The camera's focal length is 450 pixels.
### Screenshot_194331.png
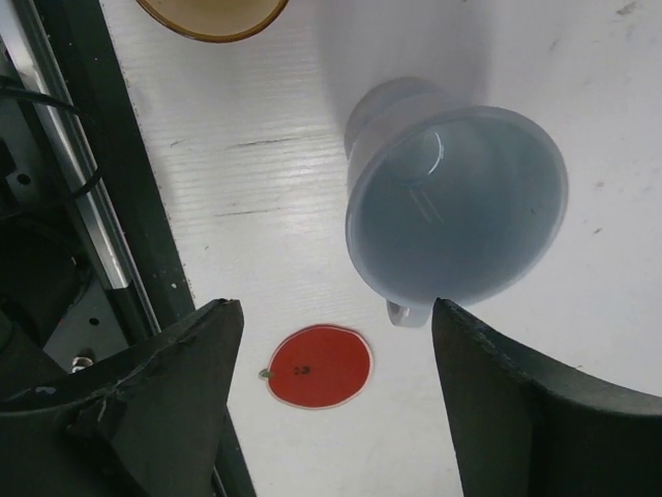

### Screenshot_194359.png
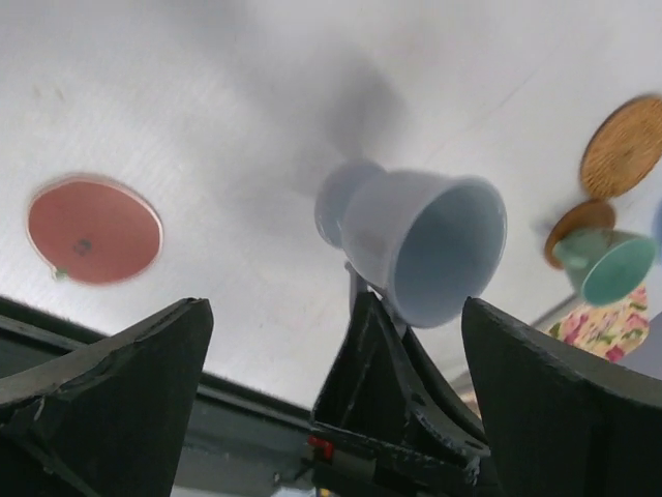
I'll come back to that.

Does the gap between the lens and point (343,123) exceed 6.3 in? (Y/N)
Y
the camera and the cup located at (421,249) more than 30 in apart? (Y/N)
N
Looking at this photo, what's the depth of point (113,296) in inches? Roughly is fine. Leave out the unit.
13
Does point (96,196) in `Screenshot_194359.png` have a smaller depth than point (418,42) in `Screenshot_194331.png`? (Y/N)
N
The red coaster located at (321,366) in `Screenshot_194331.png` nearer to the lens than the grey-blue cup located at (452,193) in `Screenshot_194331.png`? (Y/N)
N
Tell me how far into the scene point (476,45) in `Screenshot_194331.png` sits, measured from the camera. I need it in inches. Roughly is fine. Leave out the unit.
9
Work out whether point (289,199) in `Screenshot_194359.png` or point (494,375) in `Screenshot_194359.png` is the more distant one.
point (289,199) in `Screenshot_194359.png`
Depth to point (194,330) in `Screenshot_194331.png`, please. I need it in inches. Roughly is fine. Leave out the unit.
4
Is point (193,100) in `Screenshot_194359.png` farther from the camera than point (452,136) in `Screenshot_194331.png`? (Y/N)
Y
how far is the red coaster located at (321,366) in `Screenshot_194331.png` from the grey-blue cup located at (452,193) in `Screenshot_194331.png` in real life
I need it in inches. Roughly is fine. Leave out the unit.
7
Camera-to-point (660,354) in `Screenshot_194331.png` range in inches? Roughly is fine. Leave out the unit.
15
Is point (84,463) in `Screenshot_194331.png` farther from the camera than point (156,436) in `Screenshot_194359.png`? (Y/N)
N
